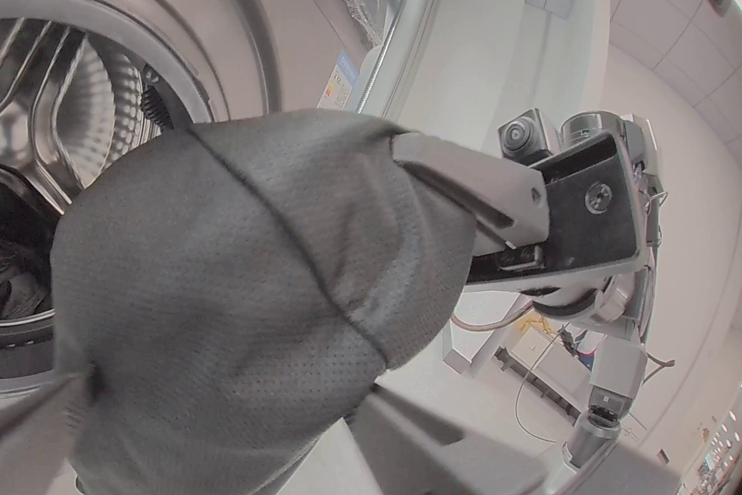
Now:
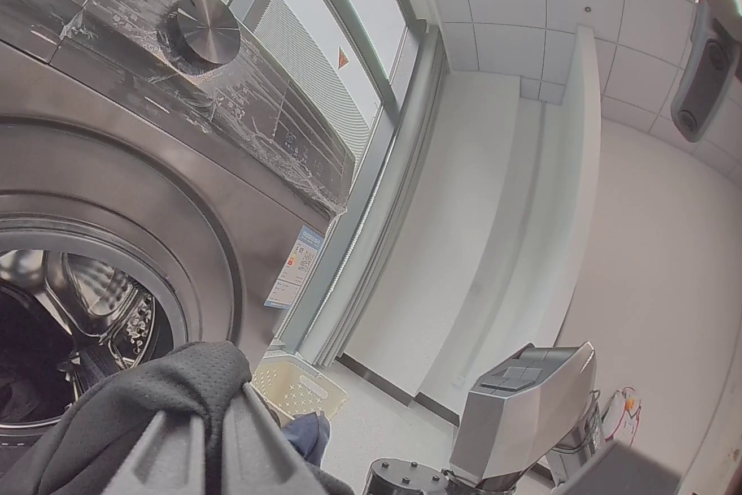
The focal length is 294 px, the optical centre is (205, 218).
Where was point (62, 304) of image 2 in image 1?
[59, 186]
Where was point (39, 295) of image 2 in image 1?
[30, 177]
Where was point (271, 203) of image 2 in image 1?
[313, 7]
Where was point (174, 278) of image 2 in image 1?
[207, 84]
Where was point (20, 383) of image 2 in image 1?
[19, 278]
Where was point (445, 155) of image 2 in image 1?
[446, 49]
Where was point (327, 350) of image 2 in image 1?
hidden
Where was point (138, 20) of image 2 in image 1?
out of view
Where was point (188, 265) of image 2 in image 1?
[223, 71]
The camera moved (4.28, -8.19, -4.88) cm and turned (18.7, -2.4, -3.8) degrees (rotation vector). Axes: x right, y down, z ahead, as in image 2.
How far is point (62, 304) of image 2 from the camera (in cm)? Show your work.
Match in image 1: (59, 186)
Lens distortion: too large to triangulate
Depth ≈ 50.5 cm
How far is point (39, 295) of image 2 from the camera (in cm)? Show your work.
Match in image 1: (30, 177)
Lens distortion: too large to triangulate
Depth ≈ 47.0 cm
